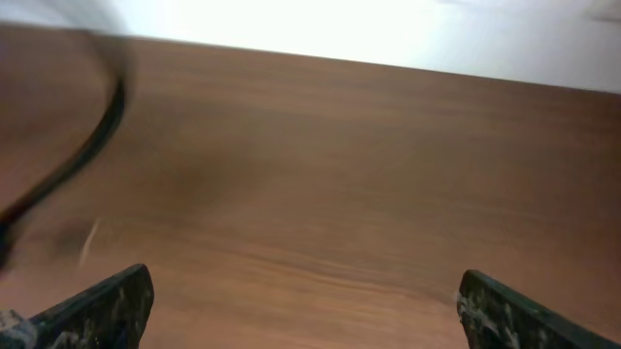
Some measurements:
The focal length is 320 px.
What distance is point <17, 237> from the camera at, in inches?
16.2 in
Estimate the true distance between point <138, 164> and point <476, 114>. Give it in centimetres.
56.1 cm
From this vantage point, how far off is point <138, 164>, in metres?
0.475 m
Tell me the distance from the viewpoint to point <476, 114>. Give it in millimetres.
543 mm
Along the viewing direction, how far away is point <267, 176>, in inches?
18.4 in
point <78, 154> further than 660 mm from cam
no
